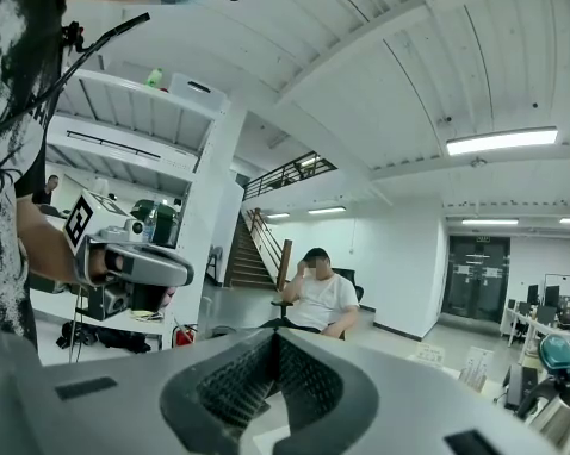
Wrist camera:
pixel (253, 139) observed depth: 6.79 m
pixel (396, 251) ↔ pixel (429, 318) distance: 1.63 m
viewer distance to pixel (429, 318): 2.89 m
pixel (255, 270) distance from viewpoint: 4.37 m
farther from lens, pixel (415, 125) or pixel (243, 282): pixel (243, 282)
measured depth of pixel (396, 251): 3.44 m
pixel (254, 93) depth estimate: 1.65 m
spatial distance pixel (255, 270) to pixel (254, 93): 3.73 m
